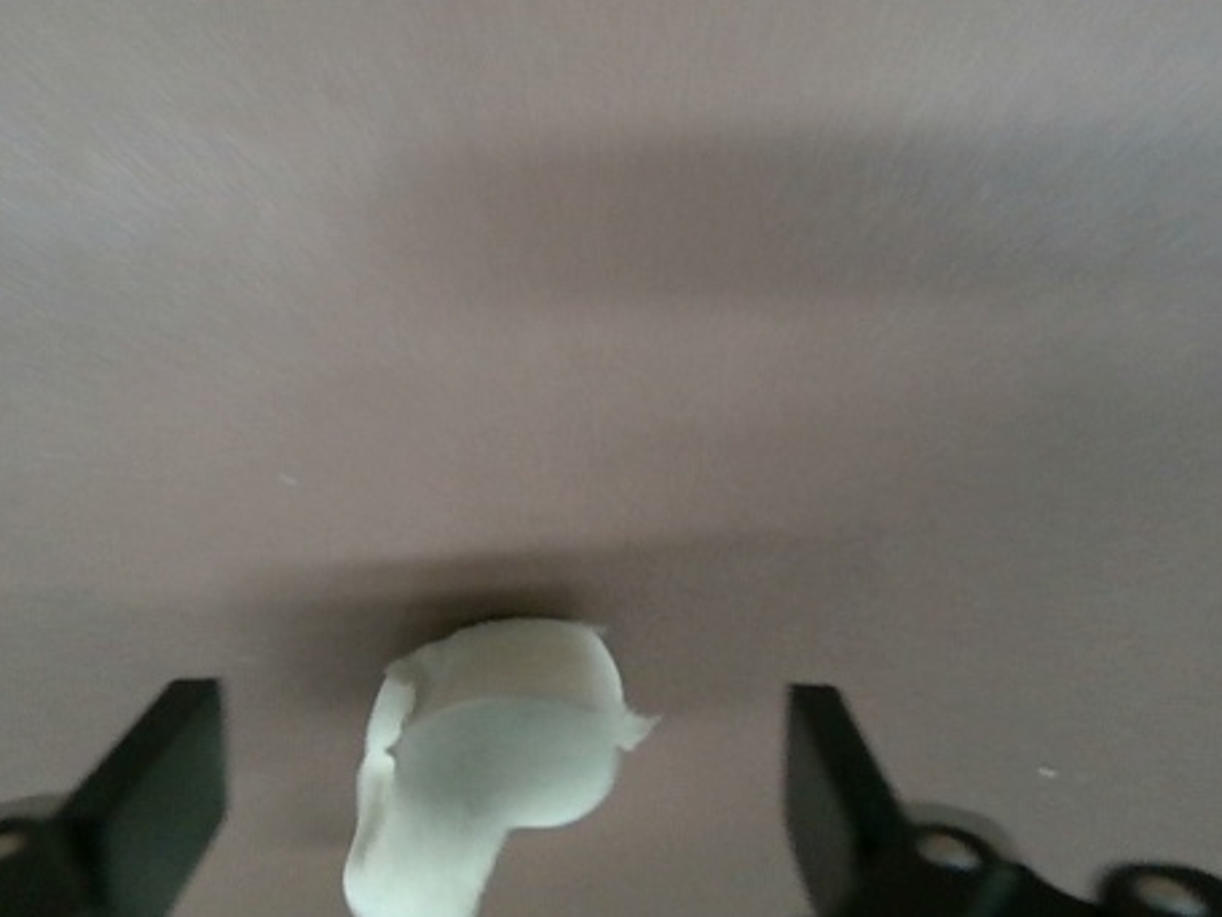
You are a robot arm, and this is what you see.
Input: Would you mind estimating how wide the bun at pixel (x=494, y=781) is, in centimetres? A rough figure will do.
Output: roughly 4 cm
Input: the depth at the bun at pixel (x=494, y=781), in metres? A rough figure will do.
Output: roughly 0.17 m
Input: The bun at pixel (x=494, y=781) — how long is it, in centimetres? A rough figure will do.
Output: roughly 6 cm
